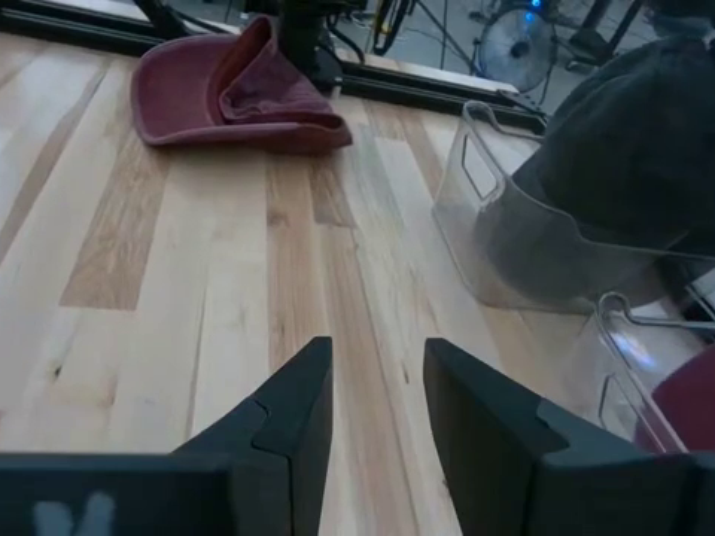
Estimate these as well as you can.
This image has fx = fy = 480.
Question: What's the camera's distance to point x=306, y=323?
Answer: Close to 34 cm.

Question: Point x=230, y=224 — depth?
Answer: It's roughly 39 cm from the lens.

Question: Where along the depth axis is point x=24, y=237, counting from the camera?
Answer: About 32 cm.

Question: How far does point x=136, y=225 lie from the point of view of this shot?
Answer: Roughly 36 cm from the viewpoint.

